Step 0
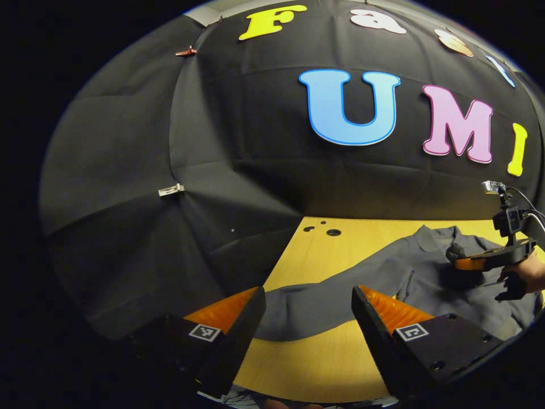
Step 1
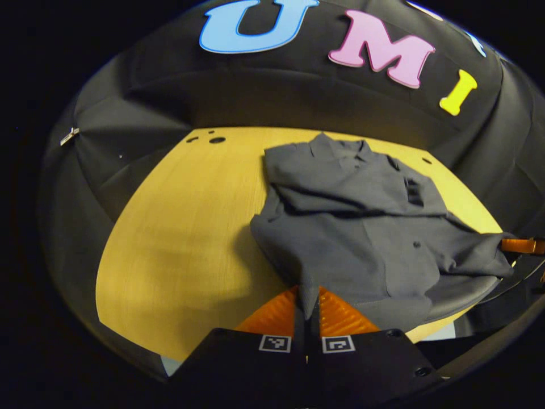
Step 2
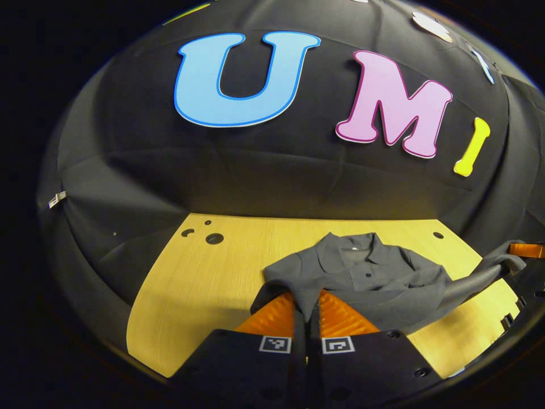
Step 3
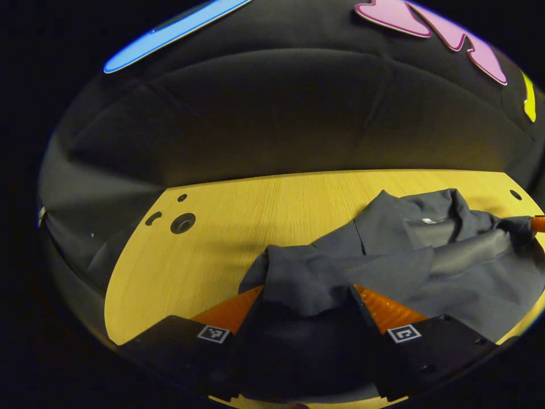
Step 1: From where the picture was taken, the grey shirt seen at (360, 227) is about 254 mm away.
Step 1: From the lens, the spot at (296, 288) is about 128 mm away.
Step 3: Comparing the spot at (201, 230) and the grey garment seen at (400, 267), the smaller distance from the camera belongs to the grey garment seen at (400, 267).
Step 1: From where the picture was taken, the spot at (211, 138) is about 547 mm away.
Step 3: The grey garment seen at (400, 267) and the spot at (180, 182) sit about 436 mm from each other.
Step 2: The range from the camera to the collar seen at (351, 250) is 471 mm.
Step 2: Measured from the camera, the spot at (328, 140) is 405 mm away.
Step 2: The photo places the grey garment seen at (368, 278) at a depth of 369 mm.
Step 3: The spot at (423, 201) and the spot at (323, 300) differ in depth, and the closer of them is the spot at (323, 300).
